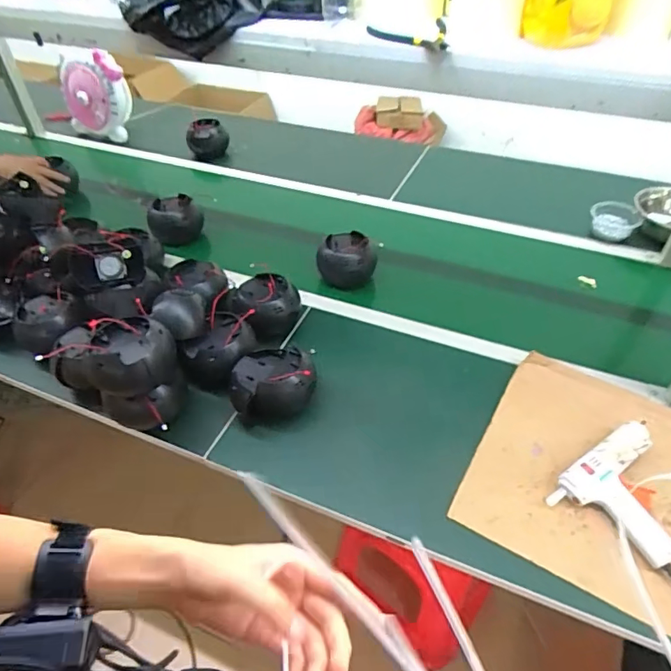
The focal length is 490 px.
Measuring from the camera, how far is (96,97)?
1559 millimetres

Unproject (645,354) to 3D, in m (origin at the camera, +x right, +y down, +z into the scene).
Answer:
(0.670, 0.042, 1.064)

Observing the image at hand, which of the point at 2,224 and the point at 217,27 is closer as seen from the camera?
the point at 217,27

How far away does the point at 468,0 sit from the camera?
0.68 meters

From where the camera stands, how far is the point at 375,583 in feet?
3.61

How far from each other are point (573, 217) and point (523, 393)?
931 millimetres

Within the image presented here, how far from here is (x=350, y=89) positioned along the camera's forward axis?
7.197 ft

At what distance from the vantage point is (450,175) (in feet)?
4.89

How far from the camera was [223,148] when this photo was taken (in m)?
1.56

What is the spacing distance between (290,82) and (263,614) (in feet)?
8.11

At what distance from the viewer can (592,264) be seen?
3.971 ft

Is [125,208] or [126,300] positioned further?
[125,208]

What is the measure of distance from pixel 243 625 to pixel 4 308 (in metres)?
0.93

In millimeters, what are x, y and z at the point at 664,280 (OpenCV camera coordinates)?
(789, -131, 1178)

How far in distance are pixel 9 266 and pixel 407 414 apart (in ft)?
2.84

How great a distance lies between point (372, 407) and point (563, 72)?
589 mm

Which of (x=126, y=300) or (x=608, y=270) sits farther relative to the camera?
(x=608, y=270)

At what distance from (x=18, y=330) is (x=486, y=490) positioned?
2.876ft

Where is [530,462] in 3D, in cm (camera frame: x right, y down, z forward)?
(30.0, 19.5, 75.8)

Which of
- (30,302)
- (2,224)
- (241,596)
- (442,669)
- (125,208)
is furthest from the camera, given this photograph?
(125,208)

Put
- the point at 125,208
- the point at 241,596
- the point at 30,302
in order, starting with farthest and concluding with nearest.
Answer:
the point at 125,208
the point at 30,302
the point at 241,596

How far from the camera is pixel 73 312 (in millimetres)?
919

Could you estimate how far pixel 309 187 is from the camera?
1.49 metres
